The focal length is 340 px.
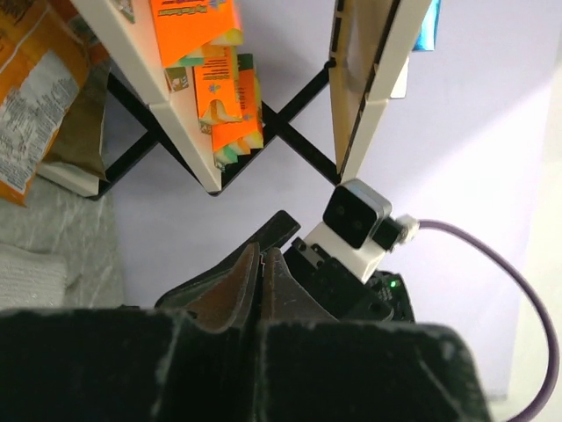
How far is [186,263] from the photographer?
0.727 meters

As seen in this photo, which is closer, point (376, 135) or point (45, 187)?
point (45, 187)

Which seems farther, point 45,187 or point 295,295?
point 45,187

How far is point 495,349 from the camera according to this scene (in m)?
0.779

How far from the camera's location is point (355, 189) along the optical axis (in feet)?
0.874

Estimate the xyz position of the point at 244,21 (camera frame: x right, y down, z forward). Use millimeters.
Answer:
(-67, -364, 649)

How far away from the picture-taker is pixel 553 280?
29.22 inches

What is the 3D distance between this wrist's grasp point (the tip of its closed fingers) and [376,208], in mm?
133

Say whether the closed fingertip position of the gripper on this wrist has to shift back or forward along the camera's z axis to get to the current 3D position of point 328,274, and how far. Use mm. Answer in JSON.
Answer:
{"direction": "forward", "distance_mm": 105}

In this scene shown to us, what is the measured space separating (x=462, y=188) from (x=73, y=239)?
726 millimetres

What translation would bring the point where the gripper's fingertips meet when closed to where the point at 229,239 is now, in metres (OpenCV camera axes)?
(-0.099, 0.037, 0.570)

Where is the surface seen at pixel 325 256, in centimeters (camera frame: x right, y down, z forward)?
(3.6, 3.4, 27.3)

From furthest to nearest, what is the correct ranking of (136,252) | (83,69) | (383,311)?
(136,252), (83,69), (383,311)

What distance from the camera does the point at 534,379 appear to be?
796 mm

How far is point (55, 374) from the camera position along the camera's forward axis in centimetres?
3.1

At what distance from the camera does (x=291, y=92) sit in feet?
2.202

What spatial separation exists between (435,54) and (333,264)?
0.591 metres

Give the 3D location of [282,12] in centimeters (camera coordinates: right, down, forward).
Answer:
(0.5, -38.0, 64.7)

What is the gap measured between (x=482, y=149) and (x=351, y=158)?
423mm

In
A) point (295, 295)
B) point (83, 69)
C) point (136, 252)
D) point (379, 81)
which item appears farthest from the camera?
point (136, 252)

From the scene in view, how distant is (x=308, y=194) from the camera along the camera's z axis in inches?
27.73

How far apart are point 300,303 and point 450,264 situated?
2.477 ft

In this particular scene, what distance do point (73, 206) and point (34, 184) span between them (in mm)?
85

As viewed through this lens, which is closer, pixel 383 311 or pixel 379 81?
pixel 383 311

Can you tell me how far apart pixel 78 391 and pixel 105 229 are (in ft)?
2.210

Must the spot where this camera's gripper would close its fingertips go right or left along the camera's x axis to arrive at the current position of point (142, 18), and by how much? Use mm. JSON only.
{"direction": "left", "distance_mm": 99}

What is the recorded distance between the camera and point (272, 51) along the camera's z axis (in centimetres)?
65.8
